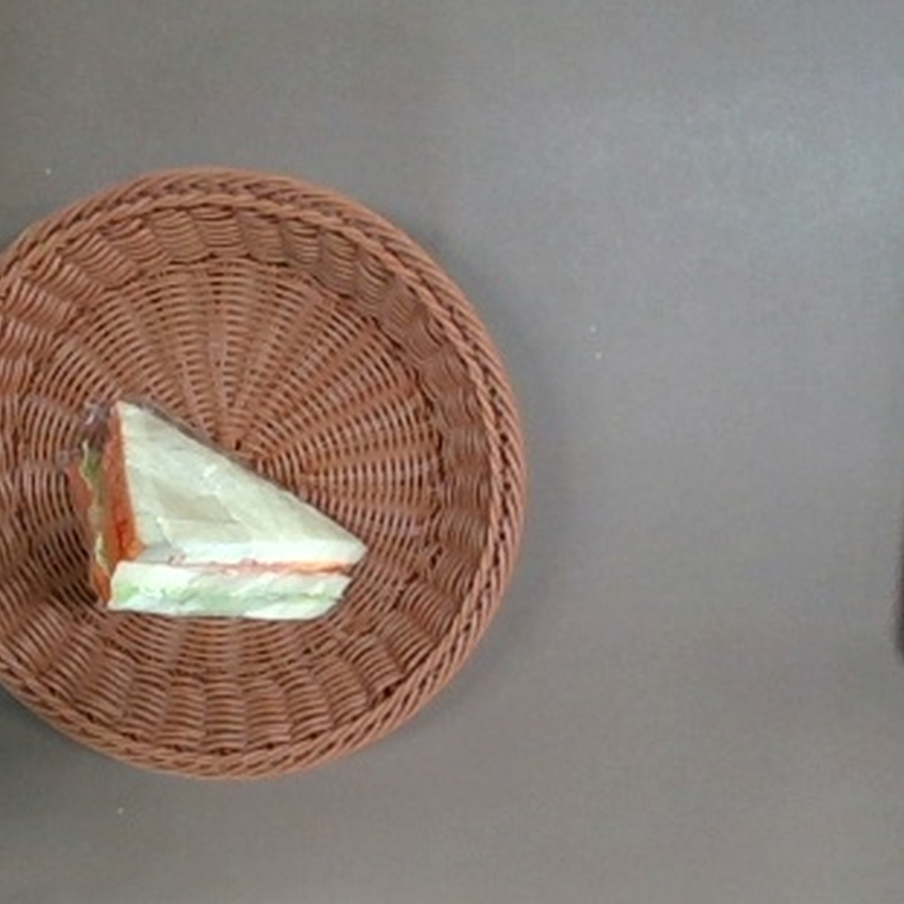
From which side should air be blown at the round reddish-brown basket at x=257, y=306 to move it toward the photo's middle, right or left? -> left
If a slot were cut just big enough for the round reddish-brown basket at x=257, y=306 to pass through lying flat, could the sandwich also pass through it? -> yes
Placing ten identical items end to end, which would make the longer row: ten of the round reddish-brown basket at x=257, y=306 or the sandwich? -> the round reddish-brown basket
